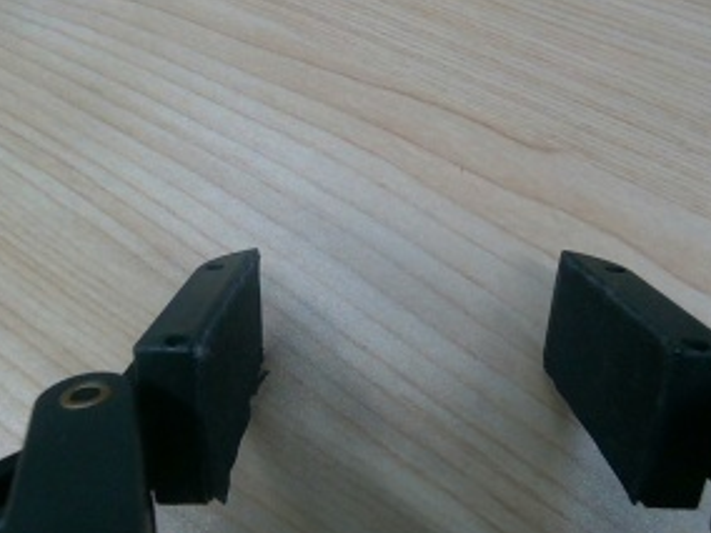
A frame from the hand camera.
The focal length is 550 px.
The surface at (511,31) and the surface at (68,516) are 6.3 inches apart.
The segment joining the surface at (304,271) and the surface at (299,38) has a length of 3.0 inches.
In terms of distance to the camera, between the surface at (484,196) and the surface at (68,516) the larger belongs to the surface at (484,196).
The distance between the camera and the surface at (299,38) comes out to 6.1 inches.
The z-distance from the camera to the surface at (511,31) is 6.2 inches.
Along the camera's viewing axis, the surface at (434,113) is 5.5 inches out.
